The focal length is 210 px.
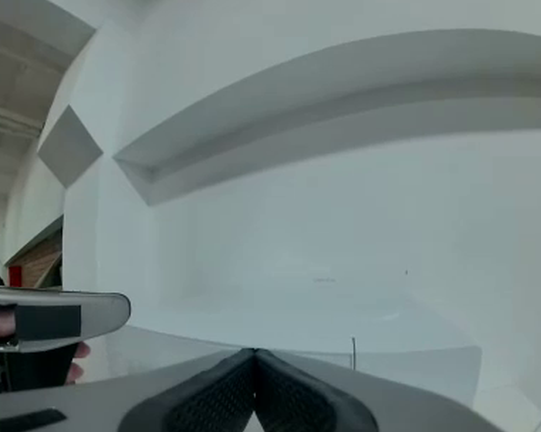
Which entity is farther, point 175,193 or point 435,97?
point 175,193

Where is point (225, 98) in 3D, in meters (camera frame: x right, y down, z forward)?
(-0.107, -0.287, 0.490)

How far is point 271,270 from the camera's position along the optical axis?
50.7cm

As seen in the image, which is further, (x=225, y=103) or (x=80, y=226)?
(x=80, y=226)

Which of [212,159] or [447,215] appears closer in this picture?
[447,215]

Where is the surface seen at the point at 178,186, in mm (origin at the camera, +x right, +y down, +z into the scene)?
(-307, -102, 683)

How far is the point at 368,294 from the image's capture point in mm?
415

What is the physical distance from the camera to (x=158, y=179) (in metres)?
0.734

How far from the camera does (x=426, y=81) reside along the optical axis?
43.8 cm

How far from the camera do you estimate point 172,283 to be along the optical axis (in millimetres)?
623

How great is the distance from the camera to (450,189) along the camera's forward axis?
0.389 metres

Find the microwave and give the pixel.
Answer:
[378,330]

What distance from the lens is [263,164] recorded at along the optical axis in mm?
570

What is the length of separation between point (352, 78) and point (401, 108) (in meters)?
0.135

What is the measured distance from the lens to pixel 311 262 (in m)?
0.475

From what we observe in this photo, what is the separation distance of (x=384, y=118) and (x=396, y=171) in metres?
0.137

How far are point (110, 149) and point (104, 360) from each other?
0.664 metres

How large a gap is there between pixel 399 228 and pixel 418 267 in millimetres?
92
